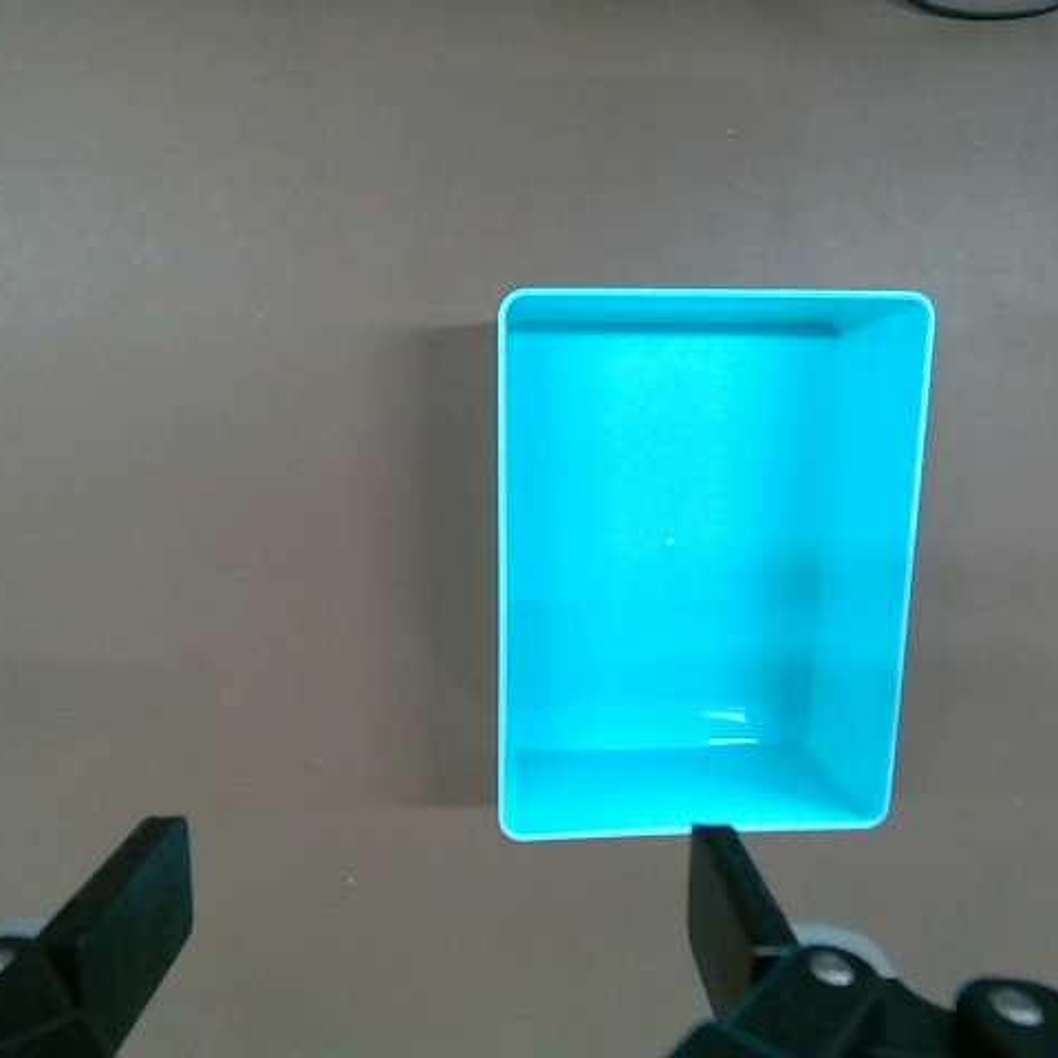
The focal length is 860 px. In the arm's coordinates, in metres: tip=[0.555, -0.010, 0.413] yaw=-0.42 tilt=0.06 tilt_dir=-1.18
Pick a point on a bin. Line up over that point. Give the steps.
Bin: at (882, 552)
Going straight down, the gripper lands at: (453, 523)
Error right in the image ≈ 0.261 m
Error up in the image ≈ -0.010 m
Image right, in the arm's axes = (cos(yaw), sin(yaw)) = (cos(-0.42), sin(-0.42)) = (0.913, -0.408)
Image up, in the arm's axes = (-sin(yaw), cos(yaw)) = (0.408, 0.913)
Move = error right × image right + error up × image up = 0.261 × (0.913, -0.408) + (-0.010) × (0.408, 0.913) = (0.234, -0.116) m
Goal = tip + move = (0.555, -0.010) + (0.234, -0.116) = (0.789, -0.126) m
Distance to move = √(0.234² + (-0.116)²) = 0.261 m
Already lined up (within 0.02 m)? 0.261 ≥ 0.02, so no
